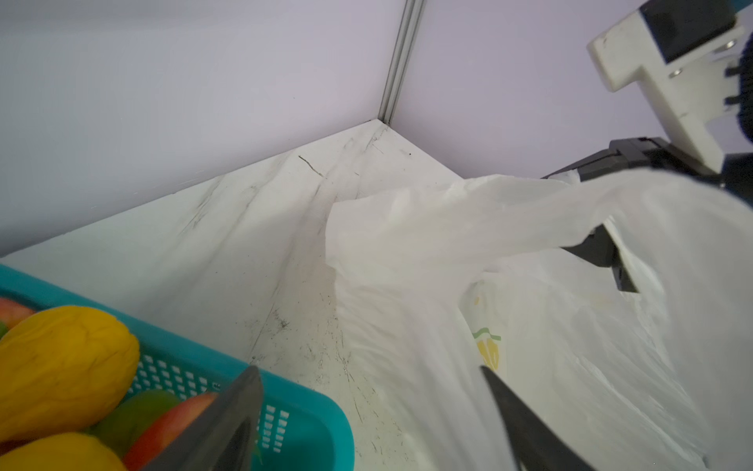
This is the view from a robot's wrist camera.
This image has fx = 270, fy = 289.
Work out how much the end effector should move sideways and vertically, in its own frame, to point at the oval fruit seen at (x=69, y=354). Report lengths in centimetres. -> It's 16.1 centimetres left and 3.2 centimetres down.
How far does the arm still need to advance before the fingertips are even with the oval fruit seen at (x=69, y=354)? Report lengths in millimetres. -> Approx. 41 millimetres.
